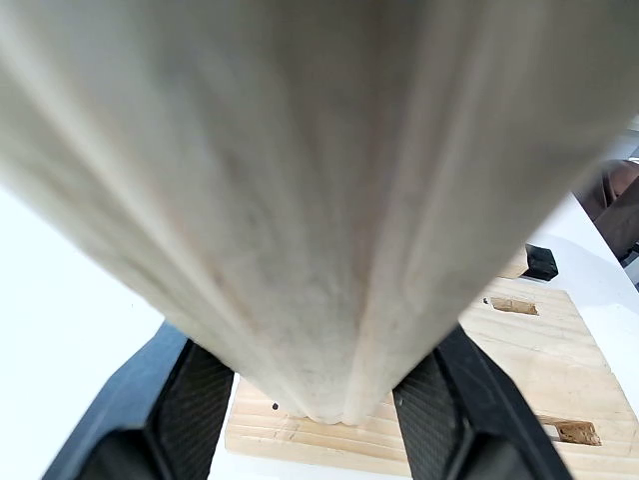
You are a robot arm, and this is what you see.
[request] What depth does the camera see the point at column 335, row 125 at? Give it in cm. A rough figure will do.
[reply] 5
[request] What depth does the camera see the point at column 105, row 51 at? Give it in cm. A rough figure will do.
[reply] 6
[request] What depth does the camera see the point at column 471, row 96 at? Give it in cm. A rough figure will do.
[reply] 8
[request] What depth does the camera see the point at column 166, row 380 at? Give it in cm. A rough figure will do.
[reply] 6
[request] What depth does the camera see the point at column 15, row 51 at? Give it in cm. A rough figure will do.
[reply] 6
